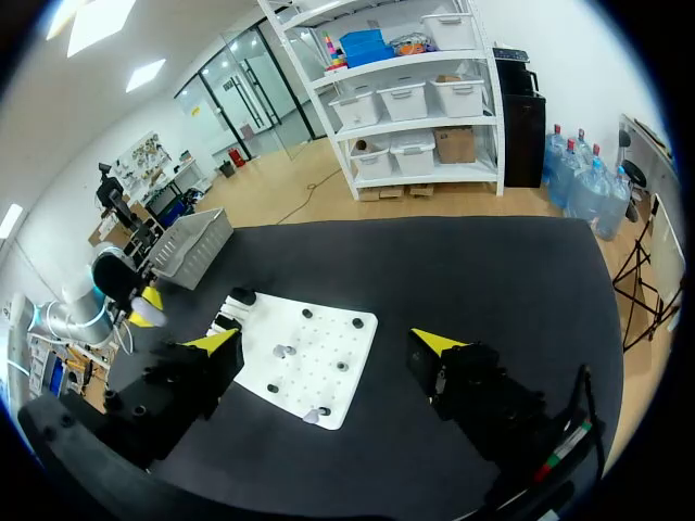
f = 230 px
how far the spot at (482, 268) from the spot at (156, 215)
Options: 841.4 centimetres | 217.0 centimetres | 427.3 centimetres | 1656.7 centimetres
427.3 centimetres
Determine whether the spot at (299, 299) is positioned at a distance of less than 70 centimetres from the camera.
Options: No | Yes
Yes
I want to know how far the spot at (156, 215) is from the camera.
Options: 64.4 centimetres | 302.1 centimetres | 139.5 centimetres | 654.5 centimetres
302.1 centimetres
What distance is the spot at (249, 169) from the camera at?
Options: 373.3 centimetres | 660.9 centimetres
373.3 centimetres
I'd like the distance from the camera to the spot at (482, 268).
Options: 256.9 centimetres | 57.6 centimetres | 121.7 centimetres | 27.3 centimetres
27.3 centimetres
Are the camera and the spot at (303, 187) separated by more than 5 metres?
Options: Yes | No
No
